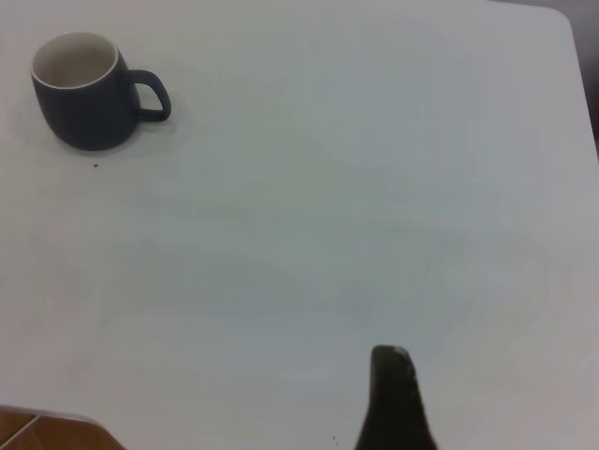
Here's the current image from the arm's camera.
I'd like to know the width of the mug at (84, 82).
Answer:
Probably around 9.2 centimeters.
